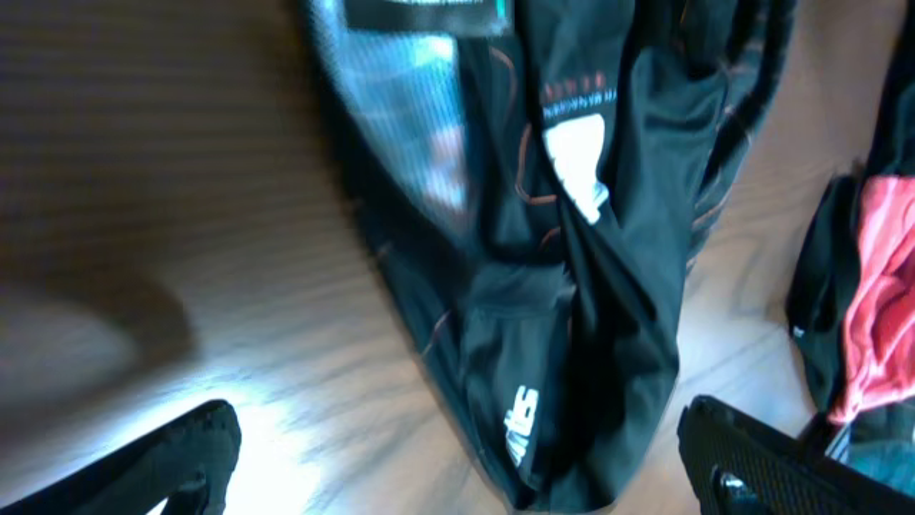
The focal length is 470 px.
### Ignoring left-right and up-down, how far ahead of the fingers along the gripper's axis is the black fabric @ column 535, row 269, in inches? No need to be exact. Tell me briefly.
Still 3 inches.

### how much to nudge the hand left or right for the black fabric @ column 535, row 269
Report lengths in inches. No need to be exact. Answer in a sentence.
It comes to 1 inch to the right.

